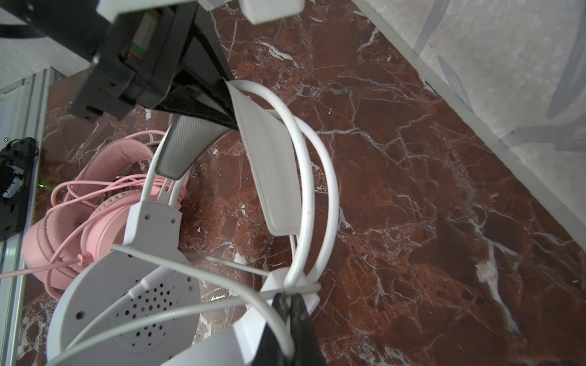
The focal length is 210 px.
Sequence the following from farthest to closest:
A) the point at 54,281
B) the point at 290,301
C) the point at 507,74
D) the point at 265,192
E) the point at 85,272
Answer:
the point at 507,74 > the point at 54,281 > the point at 85,272 > the point at 265,192 > the point at 290,301

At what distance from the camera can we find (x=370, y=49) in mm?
375

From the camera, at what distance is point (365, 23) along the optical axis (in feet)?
1.315

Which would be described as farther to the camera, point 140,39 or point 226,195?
point 226,195

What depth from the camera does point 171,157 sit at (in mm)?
185

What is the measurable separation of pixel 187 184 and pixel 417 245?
34.2 cm

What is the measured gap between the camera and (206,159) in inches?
13.74

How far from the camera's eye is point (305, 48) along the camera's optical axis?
0.404 m

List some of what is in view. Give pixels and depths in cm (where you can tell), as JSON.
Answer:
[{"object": "pink headphones", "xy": [104, 222], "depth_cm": 22.0}, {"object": "thin white cable", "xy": [222, 304]}]

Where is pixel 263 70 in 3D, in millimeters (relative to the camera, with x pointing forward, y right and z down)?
(401, -42, -206)

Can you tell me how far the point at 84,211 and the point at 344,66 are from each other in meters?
0.453

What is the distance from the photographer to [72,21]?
99mm

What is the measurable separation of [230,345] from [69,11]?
164mm

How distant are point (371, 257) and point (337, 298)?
63 mm

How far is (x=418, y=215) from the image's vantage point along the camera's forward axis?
0.266 m

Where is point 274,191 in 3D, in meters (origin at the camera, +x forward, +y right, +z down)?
(0.122, -0.007, 0.004)

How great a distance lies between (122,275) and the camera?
0.153 m

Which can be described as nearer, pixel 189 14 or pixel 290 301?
pixel 290 301
